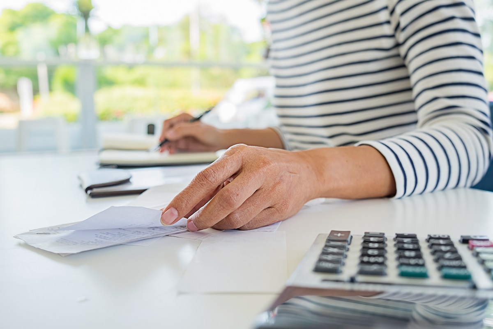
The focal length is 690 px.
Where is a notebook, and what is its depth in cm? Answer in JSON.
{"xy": [152, 158], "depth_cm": 92.0}
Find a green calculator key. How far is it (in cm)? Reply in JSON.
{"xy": [413, 271], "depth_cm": 41.6}
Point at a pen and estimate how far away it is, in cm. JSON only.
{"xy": [190, 121], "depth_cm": 102.6}
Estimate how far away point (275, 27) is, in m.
1.12
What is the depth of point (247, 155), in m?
0.56
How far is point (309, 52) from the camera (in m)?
0.99
